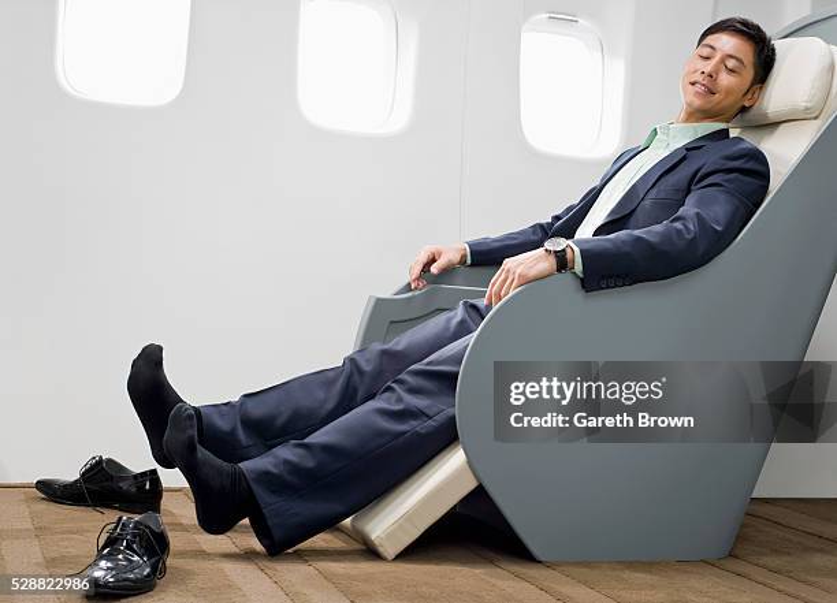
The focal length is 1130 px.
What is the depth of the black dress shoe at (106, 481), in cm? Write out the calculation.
Opposite edges: (36, 480), (162, 496)
Physical size parallel to the image plane ≈ 27.3 cm
Apparent size = √((162 - 36)² + (496 - 480)²) = 127 px
Depth = focal length · physical size / apparent size = 1130 · 27.3 / 127 = 242.9 cm
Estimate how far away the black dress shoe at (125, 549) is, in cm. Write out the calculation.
Opposite edges: (82, 572), (166, 571)
Physical size parallel to the image plane ≈ 12.5 cm
Apparent size = √((166 - 82)² + (572 - 571)²) = 84 px
Depth = focal length · physical size / apparent size = 1130 · 12.5 / 84 = 168.2 cm
